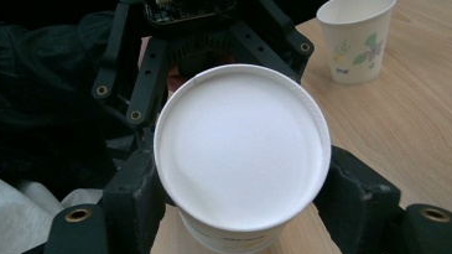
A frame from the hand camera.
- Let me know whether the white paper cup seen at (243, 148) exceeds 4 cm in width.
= yes
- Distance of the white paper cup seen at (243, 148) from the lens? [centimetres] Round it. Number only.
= 8
